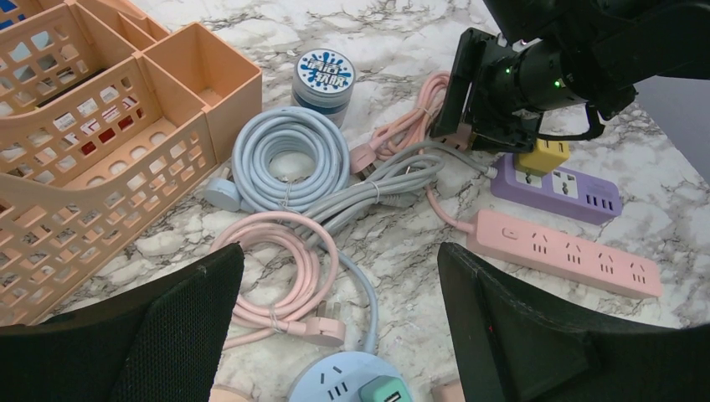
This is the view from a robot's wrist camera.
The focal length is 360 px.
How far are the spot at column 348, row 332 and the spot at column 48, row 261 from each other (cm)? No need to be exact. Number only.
24
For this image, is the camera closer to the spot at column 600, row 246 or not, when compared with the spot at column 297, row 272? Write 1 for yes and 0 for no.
0
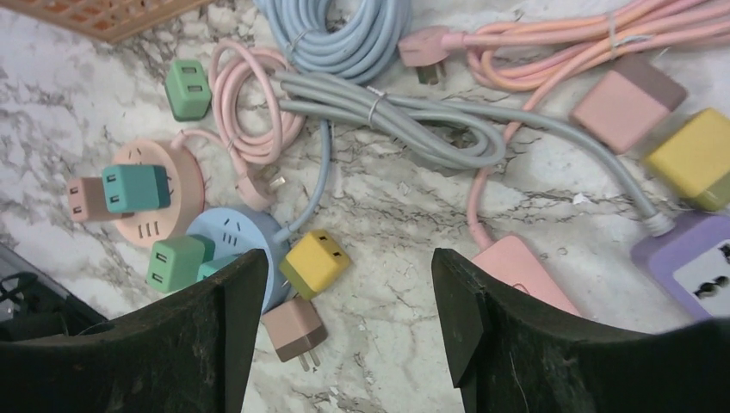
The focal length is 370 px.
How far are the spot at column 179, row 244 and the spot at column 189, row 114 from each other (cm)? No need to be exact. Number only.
12
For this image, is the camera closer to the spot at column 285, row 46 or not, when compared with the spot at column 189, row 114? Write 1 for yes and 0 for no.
1
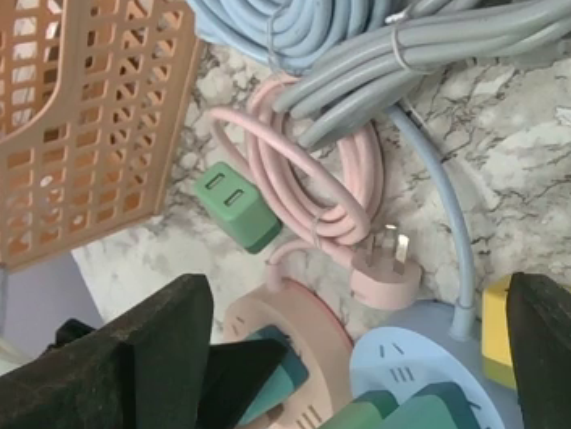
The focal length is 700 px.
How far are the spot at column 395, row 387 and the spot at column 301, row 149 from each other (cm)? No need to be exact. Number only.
14
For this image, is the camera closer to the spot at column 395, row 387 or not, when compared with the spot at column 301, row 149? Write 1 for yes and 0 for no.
0
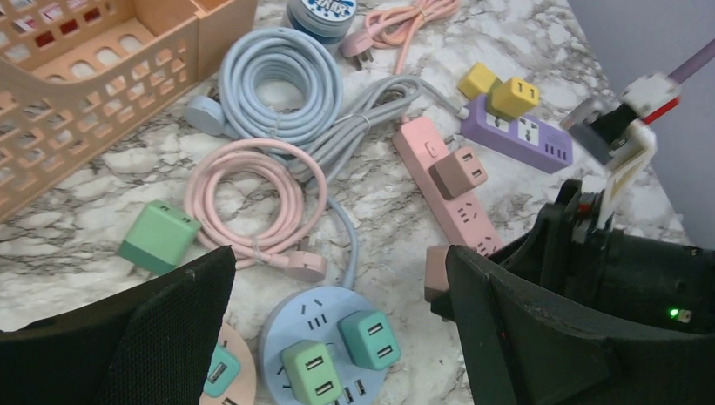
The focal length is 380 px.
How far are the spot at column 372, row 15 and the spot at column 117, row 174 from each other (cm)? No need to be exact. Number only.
32
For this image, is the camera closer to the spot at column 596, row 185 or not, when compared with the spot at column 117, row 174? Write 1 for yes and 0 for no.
0
